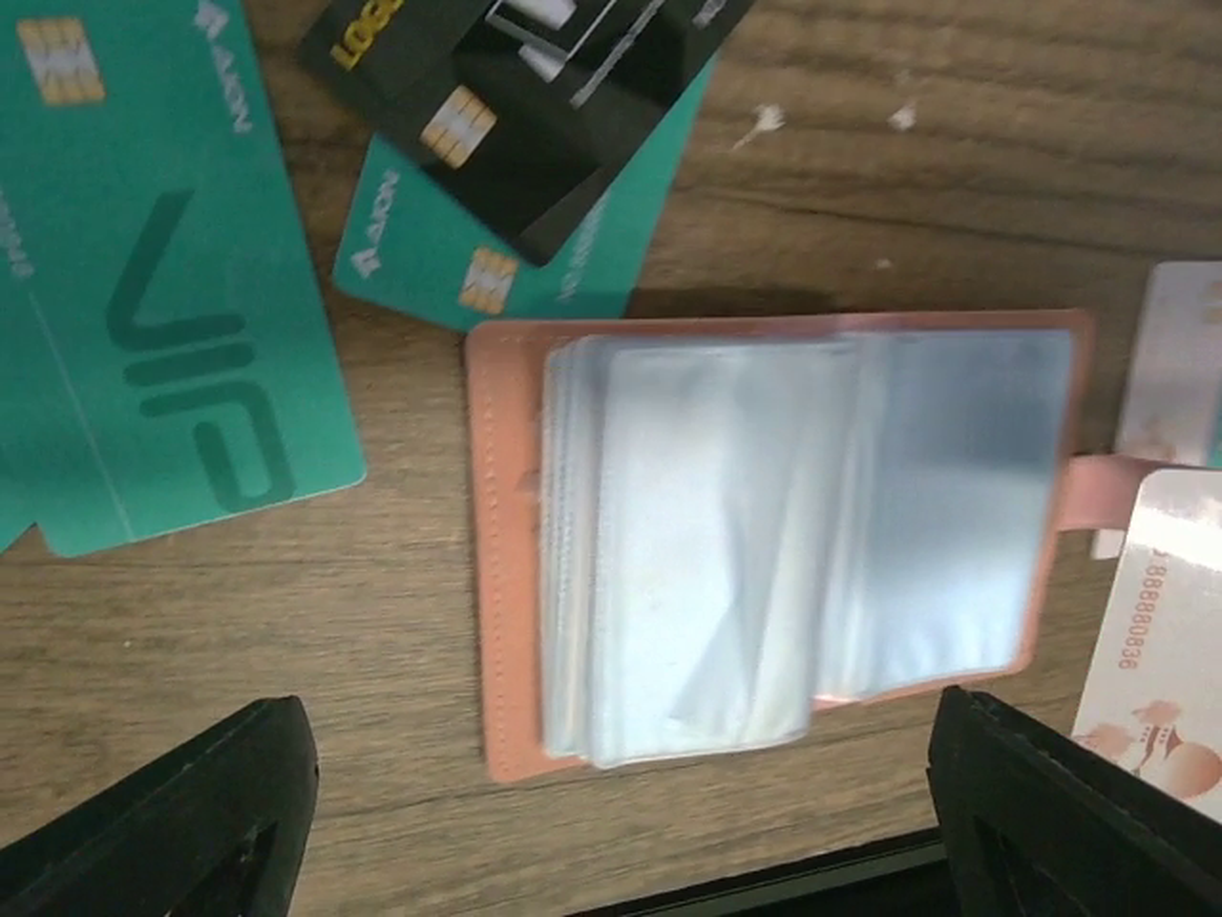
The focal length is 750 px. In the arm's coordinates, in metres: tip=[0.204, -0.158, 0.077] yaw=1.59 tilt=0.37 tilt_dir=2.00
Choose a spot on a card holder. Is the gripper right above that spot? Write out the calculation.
Card holder: pixel (506, 354)
Spot straight below the gripper: (514, 544)
Offset right in the picture ≈ 0.001 m
Offset up in the picture ≈ 0.040 m
Picture right, in the arm's axes = (cos(yaw), sin(yaw)) = (cos(1.59), sin(1.59)) = (-0.019, 1.000)
Picture up, in the arm's axes = (-sin(yaw), cos(yaw)) = (-1.000, -0.019)
Move = offset right × picture right + offset up × picture up = 0.001 × (-0.019, 1.000) + 0.040 × (-1.000, -0.019) = (-0.040, 0.000) m
New position = tip + move = (0.204, -0.158) + (-0.040, 0.000) = (0.164, -0.158) m
Length of the move = √((-0.040)² + 0.000²) = 0.040 m
Lined up (within 0.02 m)? 0.040 ≥ 0.02, so no
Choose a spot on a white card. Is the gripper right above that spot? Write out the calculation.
White card: pixel (1169, 421)
Spot straight below the gripper: (514, 544)
Offset right in the picture ≈ 0.191 m
Offset up in the picture ≈ 0.009 m
Picture right, in the arm's axes = (cos(yaw), sin(yaw)) = (cos(1.59), sin(1.59)) = (-0.019, 1.000)
Picture up, in the arm's axes = (-sin(yaw), cos(yaw)) = (-1.000, -0.019)
Move = offset right × picture right + offset up × picture up = 0.191 × (-0.019, 1.000) + 0.009 × (-1.000, -0.019) = (-0.013, 0.191) m
New position = tip + move = (0.204, -0.158) + (-0.013, 0.191) = (0.191, 0.033) m
Length of the move = √((-0.013)² + 0.191²) = 0.191 m
Lined up (within 0.02 m)? 0.191 ≥ 0.02, so no
